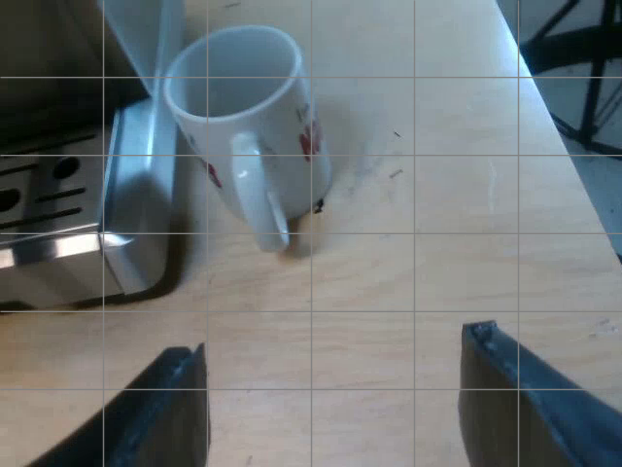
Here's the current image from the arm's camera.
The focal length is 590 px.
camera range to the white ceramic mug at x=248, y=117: 32 cm
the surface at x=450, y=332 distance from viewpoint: 32 cm
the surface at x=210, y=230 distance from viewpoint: 40 cm
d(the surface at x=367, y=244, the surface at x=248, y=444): 14 cm
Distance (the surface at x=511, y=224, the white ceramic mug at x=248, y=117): 17 cm
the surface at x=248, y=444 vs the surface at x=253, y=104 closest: the surface at x=248, y=444
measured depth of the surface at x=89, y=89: 40 cm
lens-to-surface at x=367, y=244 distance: 37 cm
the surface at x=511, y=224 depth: 36 cm
